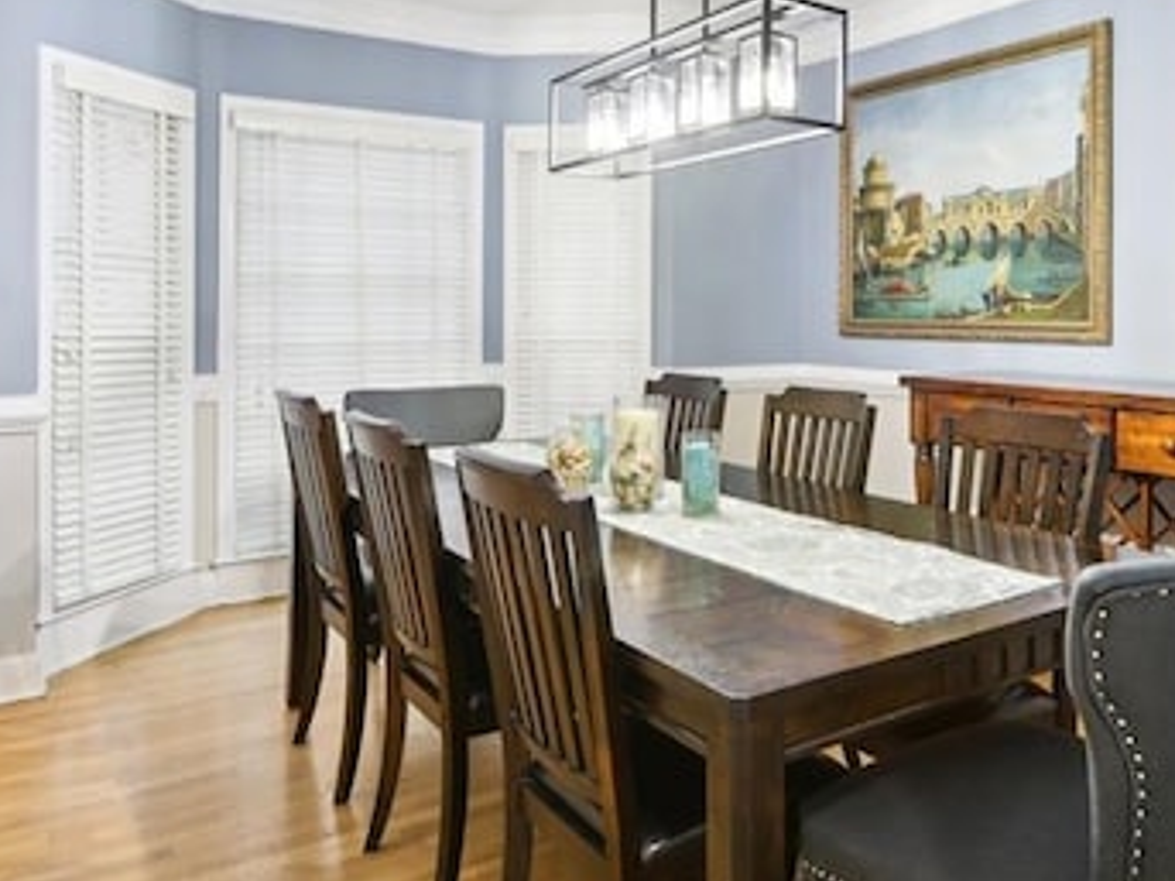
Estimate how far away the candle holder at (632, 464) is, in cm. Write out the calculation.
Opposite edges: (637, 403), (635, 513)
Actual size ≈ 27.0 cm
Size in pixels = sqrt((637 - 635)^2 + (513 - 403)^2) = 110 px
Focal length ≈ 1090 px
Distance from the camera = focal length * actual size / size in pixels = 1090 * 27.0 / 110 = 267.5 cm
